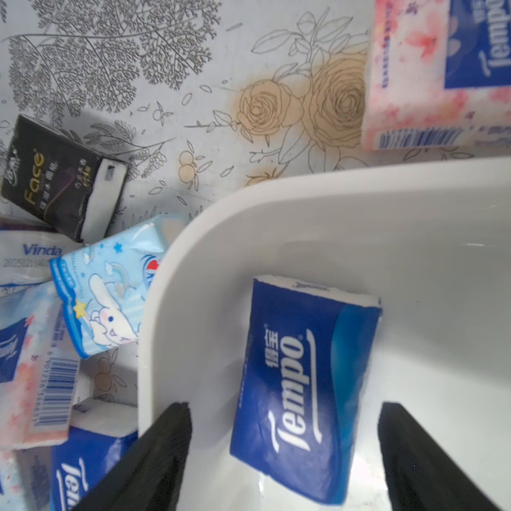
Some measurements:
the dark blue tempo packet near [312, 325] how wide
4.6 cm
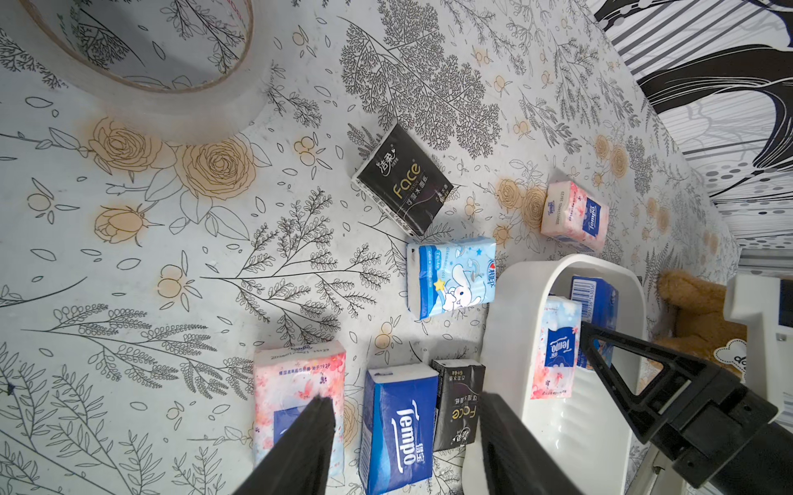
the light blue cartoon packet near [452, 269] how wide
4.9 cm
